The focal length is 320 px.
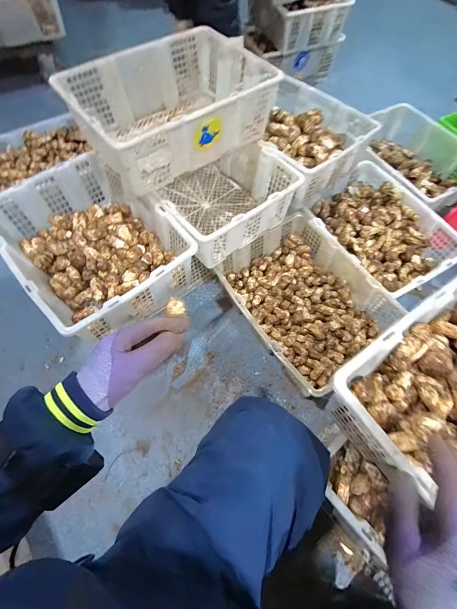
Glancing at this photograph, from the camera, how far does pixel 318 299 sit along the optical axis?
923 mm

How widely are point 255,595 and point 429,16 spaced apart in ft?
9.350

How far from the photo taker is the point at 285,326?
0.895m

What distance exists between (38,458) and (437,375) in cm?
53.5

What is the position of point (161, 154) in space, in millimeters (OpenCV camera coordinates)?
(-152, -338, 709)

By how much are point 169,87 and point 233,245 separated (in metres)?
0.494

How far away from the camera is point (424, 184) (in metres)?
1.162

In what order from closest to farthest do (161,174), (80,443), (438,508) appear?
(438,508) → (80,443) → (161,174)

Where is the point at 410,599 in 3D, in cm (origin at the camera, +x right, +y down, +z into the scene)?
(14.7, 23.8, 25.4)

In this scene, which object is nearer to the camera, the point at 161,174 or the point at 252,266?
the point at 161,174

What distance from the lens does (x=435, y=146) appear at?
1.198 meters

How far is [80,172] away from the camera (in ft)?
2.882

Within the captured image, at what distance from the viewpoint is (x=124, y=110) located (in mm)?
877

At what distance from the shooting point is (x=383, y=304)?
865mm

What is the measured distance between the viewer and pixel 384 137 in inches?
51.54

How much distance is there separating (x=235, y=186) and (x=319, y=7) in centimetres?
98.3

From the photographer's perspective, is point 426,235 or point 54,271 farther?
point 426,235

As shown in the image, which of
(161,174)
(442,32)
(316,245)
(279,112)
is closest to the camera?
(161,174)

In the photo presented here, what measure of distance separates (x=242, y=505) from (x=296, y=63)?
1772 millimetres

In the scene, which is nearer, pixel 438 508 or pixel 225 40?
pixel 438 508

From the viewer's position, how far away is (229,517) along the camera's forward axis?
35.5 centimetres

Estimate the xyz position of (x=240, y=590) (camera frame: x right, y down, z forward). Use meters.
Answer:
(0.013, 0.311, 0.343)

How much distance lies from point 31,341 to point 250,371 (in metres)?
0.654
